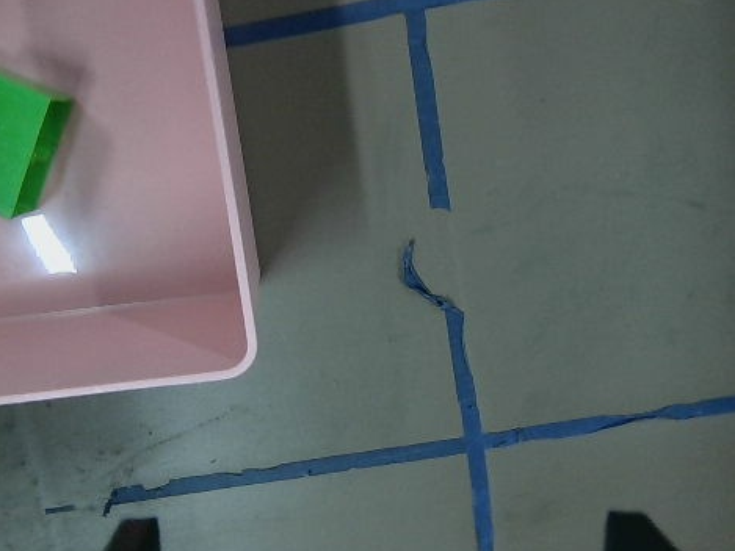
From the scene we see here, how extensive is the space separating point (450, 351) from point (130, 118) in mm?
209

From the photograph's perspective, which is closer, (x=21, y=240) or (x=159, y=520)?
(x=21, y=240)

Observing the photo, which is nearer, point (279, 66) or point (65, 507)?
point (279, 66)

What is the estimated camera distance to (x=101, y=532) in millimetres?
420

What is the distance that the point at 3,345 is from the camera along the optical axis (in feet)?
1.152

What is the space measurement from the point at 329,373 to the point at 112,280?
128 mm

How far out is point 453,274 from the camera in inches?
15.36

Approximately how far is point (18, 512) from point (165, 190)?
213mm

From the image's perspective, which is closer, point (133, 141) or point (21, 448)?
point (133, 141)

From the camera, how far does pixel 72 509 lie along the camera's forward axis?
416mm

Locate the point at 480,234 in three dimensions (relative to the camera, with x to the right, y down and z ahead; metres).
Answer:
(0.059, -0.022, 0.386)

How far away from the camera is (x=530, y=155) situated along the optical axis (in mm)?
377

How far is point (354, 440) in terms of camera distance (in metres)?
0.411

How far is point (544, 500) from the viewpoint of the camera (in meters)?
0.423

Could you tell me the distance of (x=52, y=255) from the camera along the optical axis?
1.243 feet

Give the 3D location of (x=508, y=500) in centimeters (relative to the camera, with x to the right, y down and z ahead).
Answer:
(8.1, 12.9, 42.2)

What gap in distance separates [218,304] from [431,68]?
0.534ft
